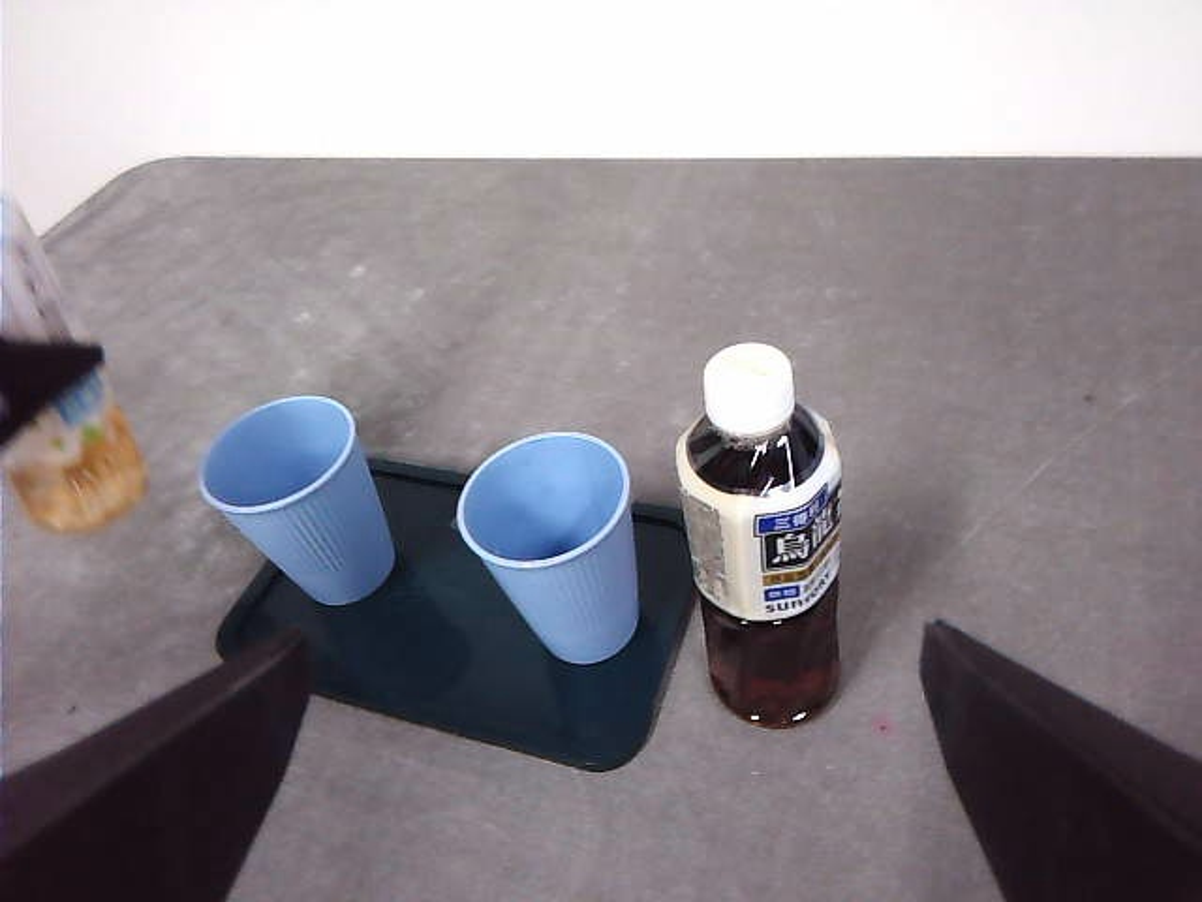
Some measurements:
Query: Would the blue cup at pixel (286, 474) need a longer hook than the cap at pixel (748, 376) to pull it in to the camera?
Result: yes
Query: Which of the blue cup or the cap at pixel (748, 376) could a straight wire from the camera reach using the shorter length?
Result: the cap
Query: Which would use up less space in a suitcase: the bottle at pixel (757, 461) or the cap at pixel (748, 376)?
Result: the cap
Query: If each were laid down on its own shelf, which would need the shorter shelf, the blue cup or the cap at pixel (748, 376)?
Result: the cap
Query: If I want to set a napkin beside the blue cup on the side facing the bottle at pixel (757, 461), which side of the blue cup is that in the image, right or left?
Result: right
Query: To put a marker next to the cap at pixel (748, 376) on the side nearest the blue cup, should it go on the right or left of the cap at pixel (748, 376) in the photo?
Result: left
